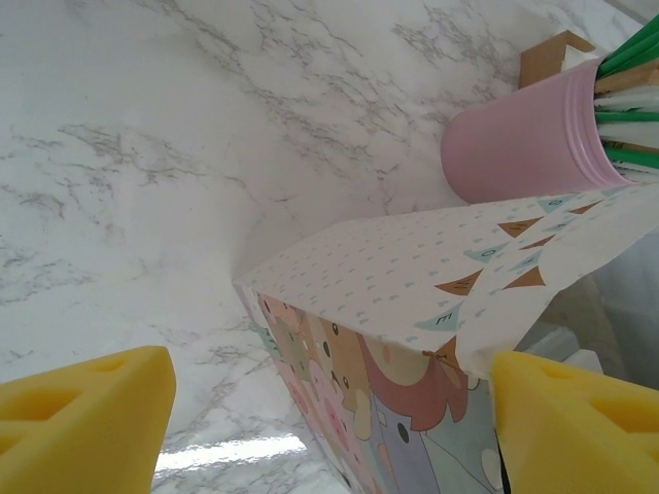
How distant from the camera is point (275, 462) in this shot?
33.9 cm

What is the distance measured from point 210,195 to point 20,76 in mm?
143

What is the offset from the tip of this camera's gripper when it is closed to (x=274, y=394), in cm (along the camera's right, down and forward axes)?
(-4.6, 9.6, 24.5)

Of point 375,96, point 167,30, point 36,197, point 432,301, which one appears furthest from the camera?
point 375,96

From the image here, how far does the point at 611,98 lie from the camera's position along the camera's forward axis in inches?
10.98

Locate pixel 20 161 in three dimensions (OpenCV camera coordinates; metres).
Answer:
(-0.204, -0.056, 0.263)

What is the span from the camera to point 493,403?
0.305ft

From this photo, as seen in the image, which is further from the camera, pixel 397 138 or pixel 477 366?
pixel 397 138

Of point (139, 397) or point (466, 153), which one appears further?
point (466, 153)

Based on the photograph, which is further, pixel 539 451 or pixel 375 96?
pixel 375 96

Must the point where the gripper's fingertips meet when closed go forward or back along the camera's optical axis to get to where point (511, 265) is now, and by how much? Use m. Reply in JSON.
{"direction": "forward", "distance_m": 0.039}

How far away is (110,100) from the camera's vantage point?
0.287 m

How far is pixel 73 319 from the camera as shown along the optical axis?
0.903 ft

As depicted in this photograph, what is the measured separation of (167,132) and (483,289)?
26.6cm

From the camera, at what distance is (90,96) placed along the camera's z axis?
0.281 metres

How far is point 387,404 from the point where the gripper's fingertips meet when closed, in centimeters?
6.0

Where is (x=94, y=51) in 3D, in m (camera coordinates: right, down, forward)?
(-0.166, -0.138, 0.283)

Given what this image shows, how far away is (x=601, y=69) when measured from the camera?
0.960ft

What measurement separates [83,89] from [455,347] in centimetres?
30.2

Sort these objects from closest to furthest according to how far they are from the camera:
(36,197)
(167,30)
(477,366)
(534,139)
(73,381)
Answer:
(73,381) < (477,366) < (36,197) < (167,30) < (534,139)

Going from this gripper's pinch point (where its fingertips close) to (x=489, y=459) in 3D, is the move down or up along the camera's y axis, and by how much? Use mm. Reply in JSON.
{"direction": "down", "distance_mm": 24}

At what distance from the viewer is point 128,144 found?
292mm

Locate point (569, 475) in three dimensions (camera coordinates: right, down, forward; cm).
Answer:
(3.9, 3.7, 6.4)

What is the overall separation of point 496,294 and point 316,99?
0.289 m

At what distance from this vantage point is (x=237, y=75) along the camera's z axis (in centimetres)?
32.9

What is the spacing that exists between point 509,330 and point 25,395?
0.342ft
